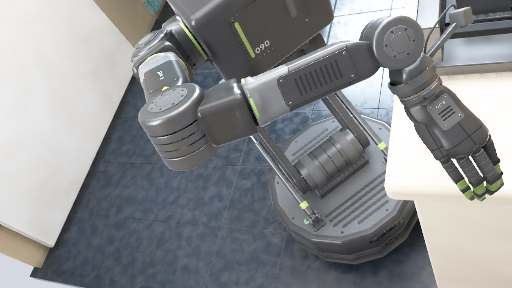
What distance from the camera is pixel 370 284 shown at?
1582 millimetres

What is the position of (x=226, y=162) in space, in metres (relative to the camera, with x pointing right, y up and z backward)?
(-0.139, -0.087, -2.129)

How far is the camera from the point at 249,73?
3.235 ft

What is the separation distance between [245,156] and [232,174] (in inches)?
4.11

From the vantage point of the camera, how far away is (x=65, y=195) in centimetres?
230.7

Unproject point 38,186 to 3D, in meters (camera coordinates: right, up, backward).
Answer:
(-1.043, -0.204, -2.167)

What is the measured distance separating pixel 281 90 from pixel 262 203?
1392 mm

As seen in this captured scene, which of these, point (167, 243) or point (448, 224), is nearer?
point (448, 224)

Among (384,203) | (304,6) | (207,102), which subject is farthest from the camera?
(384,203)

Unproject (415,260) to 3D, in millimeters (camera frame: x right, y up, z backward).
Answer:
(553, -404, -1566)

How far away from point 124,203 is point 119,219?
0.09m

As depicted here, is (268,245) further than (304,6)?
Yes

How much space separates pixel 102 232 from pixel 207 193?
1.893 feet

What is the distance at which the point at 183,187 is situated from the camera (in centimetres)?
215.1

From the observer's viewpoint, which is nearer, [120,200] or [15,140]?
[15,140]

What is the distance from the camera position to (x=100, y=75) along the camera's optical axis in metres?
2.52

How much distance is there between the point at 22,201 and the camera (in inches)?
82.33

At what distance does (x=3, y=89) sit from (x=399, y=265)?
180.8cm

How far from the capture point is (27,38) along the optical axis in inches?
83.23

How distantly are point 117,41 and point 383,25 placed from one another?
7.651 feet

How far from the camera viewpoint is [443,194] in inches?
29.22

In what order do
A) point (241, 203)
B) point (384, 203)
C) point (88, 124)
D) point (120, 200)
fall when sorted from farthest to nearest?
point (88, 124), point (120, 200), point (241, 203), point (384, 203)

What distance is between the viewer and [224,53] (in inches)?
35.66
